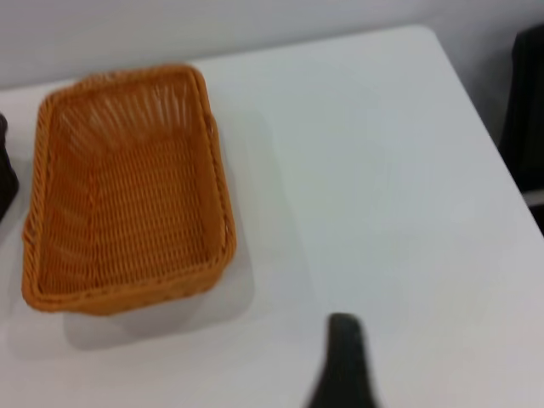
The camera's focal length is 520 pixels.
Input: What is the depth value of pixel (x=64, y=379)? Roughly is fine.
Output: approx. 487 mm
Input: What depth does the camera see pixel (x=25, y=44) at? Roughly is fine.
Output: approx. 698 mm
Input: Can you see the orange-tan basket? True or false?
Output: true
